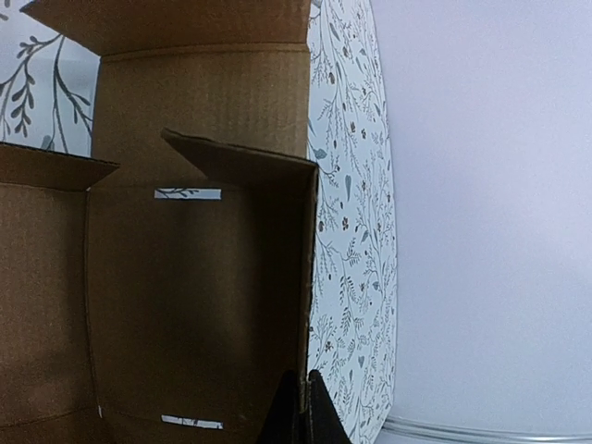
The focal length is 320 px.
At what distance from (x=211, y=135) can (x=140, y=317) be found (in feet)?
0.285

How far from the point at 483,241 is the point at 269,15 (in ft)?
1.760

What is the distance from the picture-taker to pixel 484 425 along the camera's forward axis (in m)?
0.529

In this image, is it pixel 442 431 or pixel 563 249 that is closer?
pixel 563 249

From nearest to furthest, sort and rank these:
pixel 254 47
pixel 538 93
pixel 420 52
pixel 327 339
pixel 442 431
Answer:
pixel 254 47 → pixel 327 339 → pixel 538 93 → pixel 420 52 → pixel 442 431

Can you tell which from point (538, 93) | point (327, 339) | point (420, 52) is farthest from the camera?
point (420, 52)

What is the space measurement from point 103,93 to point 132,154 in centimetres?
3.6

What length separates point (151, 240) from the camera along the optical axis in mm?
126

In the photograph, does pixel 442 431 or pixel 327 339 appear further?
pixel 442 431

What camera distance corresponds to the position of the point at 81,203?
122 millimetres

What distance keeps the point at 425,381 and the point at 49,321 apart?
0.697m

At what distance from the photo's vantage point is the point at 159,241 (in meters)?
0.126

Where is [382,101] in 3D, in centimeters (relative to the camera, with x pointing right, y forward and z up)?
(15.0, 51.4, 20.9)

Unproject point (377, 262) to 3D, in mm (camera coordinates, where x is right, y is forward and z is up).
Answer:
(125, 476, -65)

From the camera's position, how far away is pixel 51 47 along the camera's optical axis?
0.099 metres

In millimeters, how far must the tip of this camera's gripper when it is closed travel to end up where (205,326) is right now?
55

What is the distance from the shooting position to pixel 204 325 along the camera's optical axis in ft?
0.422

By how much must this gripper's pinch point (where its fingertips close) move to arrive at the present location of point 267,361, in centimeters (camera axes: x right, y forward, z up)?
(-1.4, 3.5, -0.9)

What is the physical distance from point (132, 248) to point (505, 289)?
0.587m

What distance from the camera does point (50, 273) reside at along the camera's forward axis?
106mm

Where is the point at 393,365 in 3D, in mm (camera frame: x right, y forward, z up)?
(208, 612, -315)

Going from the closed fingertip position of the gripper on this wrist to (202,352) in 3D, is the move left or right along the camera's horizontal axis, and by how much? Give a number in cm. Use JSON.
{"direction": "left", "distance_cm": 4.4}

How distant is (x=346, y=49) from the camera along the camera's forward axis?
0.384 meters

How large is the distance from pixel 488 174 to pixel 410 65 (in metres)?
0.238

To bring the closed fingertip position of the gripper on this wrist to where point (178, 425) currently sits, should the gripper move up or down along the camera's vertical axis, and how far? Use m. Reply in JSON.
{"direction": "down", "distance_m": 0.051}

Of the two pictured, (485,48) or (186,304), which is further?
(485,48)

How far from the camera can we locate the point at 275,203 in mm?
126
